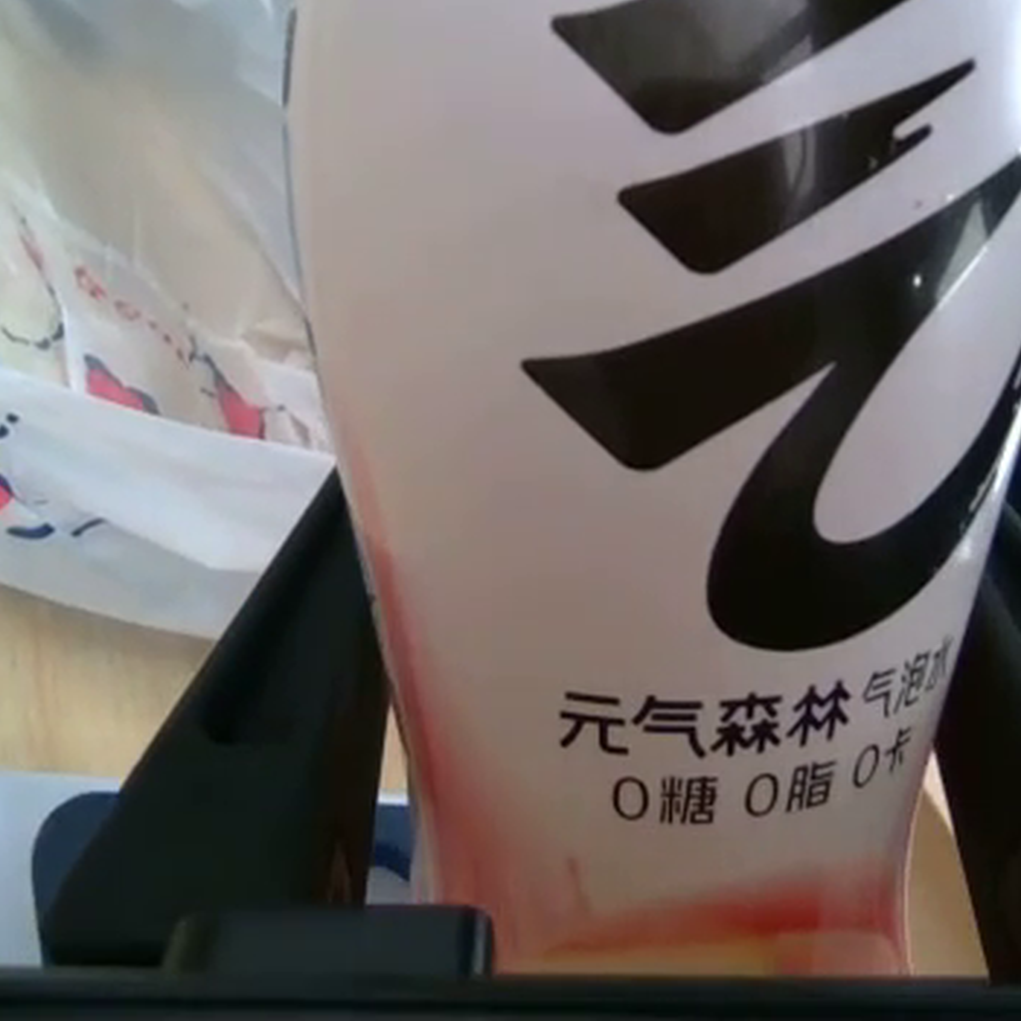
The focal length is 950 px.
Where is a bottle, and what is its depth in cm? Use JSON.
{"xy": [685, 196], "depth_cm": 5.7}
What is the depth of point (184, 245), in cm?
42.7
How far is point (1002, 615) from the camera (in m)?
0.091
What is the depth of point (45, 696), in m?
0.214
